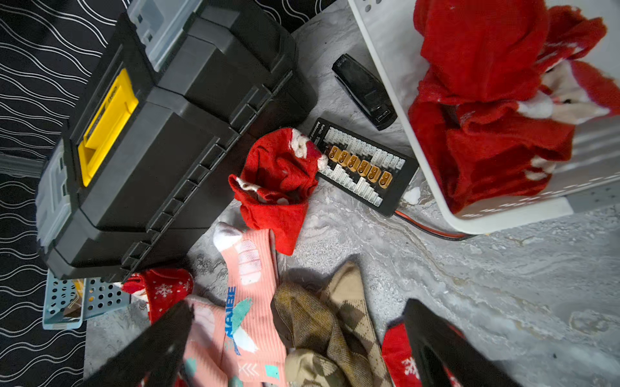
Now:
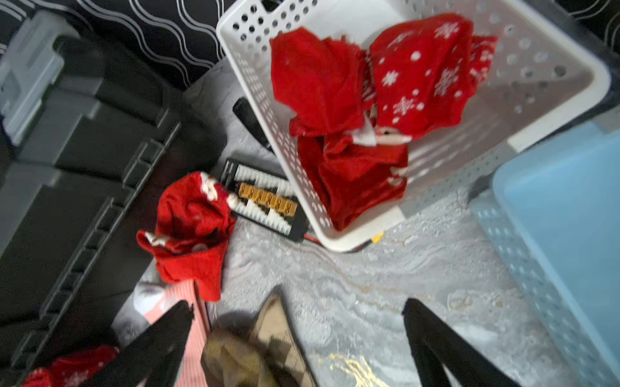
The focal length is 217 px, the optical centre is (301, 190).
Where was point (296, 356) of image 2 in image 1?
[368, 326]
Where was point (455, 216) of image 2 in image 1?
[606, 226]
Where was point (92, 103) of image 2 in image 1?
[226, 36]
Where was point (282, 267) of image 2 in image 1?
[361, 238]
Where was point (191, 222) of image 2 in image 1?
[277, 175]
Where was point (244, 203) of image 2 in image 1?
[331, 167]
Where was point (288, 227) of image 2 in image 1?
[378, 199]
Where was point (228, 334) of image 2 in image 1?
[300, 288]
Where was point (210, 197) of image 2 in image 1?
[299, 155]
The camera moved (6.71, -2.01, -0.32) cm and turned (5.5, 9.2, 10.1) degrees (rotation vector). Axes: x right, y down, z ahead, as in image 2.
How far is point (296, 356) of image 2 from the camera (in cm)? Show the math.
Same point in image 1: (368, 326)
Lens distortion: small, but non-square pixels can throw off triangulation
Depth by eye ≈ 24.2 cm
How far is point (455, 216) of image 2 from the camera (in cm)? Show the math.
Same point in image 1: (606, 226)
Lens distortion: small
With the camera's turn undone = (606, 226) rotated by (-5.5, -9.2, -10.1) degrees = (525, 197)
Shift in x = 525 − 455 = 70 px
Pixels from centre = 525 − 301 = 224 px
Depth = (focal length × move right − pixels from centre × move ahead) ÷ shift = (217 × 6.71 − 224 × (-0.32)) ÷ 70 = (1456.07 − (-71.68)) ÷ 70 = 1527.75 ÷ 70 = 21.8 cm
